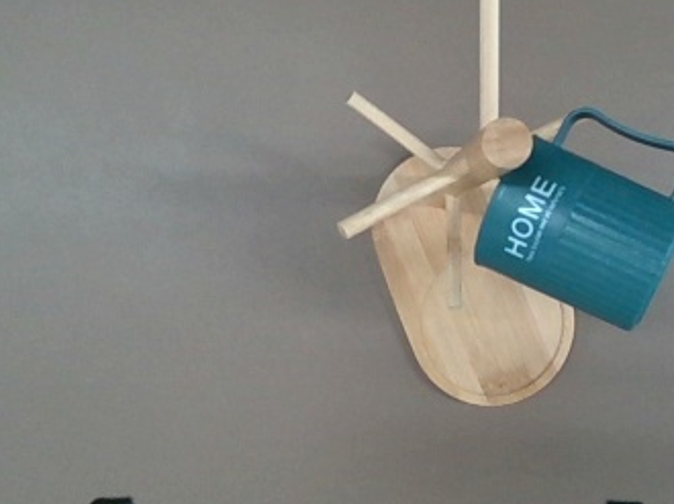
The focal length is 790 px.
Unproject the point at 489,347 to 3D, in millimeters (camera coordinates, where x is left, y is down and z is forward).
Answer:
(-126, 79, 644)

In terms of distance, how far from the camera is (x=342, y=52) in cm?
65.6

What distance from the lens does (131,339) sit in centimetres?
65.4

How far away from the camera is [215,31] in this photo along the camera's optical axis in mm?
656

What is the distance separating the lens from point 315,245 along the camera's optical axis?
0.66 m

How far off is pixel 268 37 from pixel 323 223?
6.24 inches

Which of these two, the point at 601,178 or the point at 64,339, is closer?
the point at 601,178

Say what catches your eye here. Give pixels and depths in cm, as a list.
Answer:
- tree (483, 333): 64.4 cm
- cup (587, 231): 39.9 cm

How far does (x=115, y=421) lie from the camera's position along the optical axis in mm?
654

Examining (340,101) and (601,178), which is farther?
(340,101)

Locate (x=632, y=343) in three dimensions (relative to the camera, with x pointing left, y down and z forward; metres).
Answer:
(-0.252, 0.078, 0.654)

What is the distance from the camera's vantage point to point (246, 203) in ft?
2.15

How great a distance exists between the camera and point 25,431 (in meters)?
0.65

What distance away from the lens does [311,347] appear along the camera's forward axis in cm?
65.4

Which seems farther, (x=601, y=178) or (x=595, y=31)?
(x=595, y=31)

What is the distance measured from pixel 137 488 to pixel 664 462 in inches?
17.28

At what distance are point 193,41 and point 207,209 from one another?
0.14 meters

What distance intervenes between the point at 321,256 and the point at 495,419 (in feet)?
0.65
